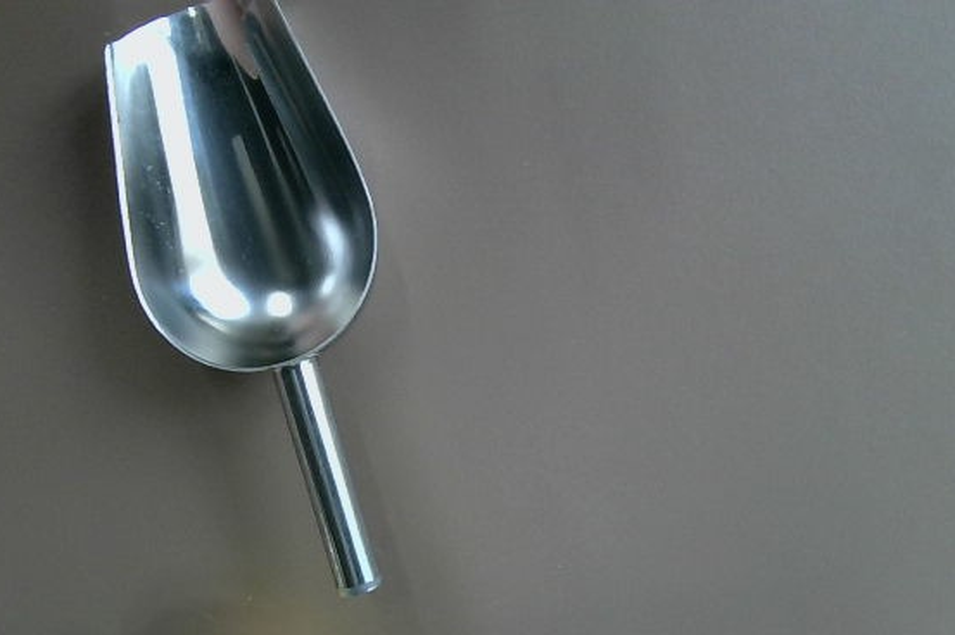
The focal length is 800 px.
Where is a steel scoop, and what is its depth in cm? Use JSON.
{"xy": [246, 199], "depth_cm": 31.9}
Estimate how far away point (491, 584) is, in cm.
37.6
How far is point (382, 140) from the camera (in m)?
0.329
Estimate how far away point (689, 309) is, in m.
0.339
